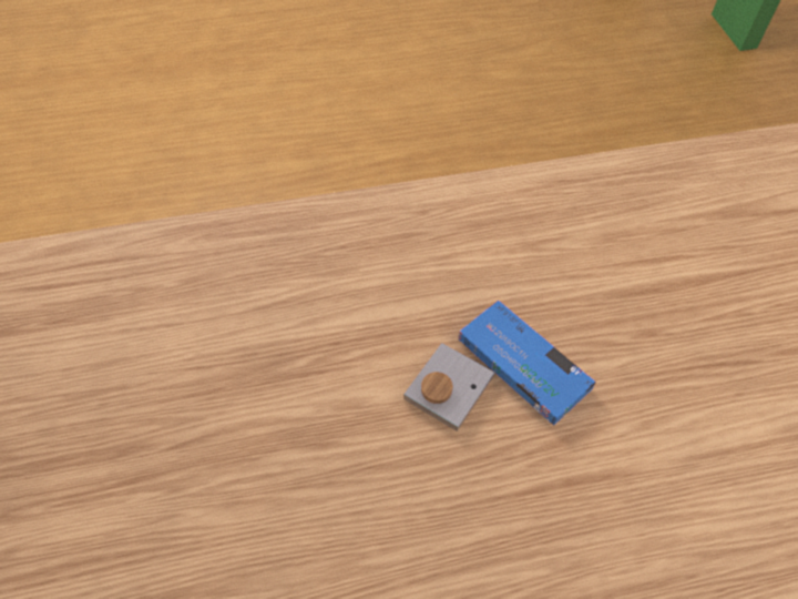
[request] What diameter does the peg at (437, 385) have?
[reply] About 2.7 centimeters
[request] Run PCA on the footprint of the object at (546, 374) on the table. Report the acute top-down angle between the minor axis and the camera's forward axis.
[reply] About 48°
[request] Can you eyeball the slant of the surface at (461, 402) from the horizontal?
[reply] About 0°
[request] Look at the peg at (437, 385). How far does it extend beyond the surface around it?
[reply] About 0.7 centimeters
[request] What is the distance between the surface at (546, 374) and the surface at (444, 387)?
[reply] About 9.0 centimeters
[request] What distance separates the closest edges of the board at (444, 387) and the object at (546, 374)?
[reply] About 0.5 centimeters
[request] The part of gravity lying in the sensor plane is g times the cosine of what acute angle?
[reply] About 55°
